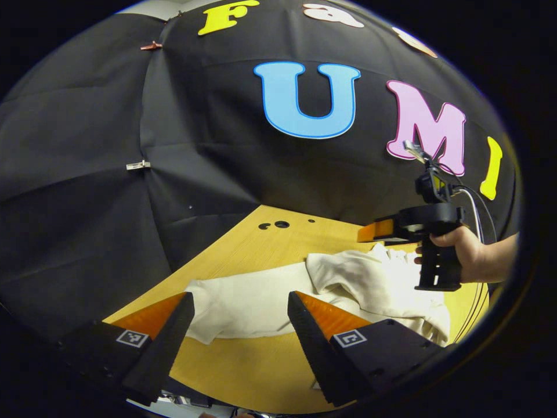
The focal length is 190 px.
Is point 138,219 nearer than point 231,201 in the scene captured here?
Yes

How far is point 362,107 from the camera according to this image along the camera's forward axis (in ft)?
1.446

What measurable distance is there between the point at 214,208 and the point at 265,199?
21.8cm

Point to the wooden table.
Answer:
(243, 371)

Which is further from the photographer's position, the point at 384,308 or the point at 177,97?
the point at 177,97

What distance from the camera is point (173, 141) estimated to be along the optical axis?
58.0 cm

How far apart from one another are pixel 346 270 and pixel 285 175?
41.6cm

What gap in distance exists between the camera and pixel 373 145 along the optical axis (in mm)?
496

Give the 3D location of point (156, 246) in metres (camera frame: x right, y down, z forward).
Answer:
(-0.488, 0.174, 0.619)

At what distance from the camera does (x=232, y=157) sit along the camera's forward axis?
656 millimetres

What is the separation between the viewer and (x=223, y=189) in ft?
2.355

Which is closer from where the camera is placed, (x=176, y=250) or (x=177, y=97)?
(x=177, y=97)

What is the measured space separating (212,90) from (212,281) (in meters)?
0.690

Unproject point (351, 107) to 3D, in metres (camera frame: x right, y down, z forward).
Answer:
(0.235, -0.337, 0.450)

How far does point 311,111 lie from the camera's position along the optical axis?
0.493m

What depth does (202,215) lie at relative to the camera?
0.731 m

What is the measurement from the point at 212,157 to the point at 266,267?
20.00 inches

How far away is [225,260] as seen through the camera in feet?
1.492
